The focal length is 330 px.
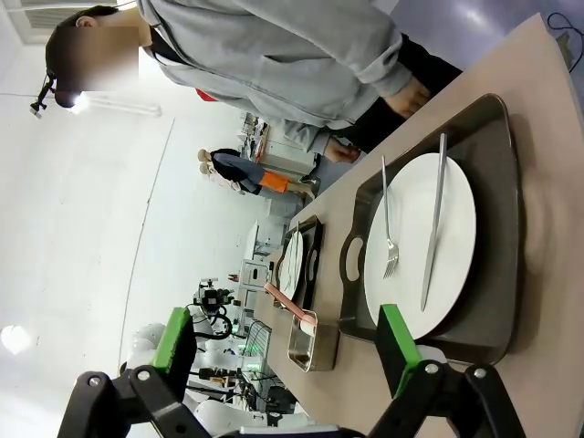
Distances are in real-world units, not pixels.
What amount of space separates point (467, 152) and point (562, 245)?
0.189 m

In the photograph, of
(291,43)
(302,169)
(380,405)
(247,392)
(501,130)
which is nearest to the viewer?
(501,130)

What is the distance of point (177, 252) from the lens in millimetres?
4565

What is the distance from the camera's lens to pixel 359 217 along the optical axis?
2.083ft

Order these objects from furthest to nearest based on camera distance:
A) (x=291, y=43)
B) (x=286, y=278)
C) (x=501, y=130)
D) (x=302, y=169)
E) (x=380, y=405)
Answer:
(x=302, y=169), (x=286, y=278), (x=291, y=43), (x=380, y=405), (x=501, y=130)

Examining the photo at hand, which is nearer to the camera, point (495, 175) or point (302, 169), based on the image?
point (495, 175)

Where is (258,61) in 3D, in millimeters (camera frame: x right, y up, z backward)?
(-72, 337, -627)

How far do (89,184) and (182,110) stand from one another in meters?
1.801

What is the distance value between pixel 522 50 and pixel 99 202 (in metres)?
5.049

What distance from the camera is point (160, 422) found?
0.236ft

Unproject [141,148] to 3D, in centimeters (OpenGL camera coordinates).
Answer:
(-225.7, 113.2, -449.1)

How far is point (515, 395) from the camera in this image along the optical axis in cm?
22.6

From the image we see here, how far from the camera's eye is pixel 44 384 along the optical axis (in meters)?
3.674

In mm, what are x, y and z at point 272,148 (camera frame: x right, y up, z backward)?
(-265, 950, -4059)

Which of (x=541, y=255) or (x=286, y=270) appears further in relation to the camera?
(x=286, y=270)

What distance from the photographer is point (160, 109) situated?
15.046 ft

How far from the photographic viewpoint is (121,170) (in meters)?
4.389

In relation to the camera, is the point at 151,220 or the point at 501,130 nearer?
the point at 501,130

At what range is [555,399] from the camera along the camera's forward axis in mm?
182

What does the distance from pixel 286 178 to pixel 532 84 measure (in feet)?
11.914

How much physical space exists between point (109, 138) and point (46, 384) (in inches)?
158.13

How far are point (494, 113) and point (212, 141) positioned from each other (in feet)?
15.938

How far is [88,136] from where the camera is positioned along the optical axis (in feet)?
13.927
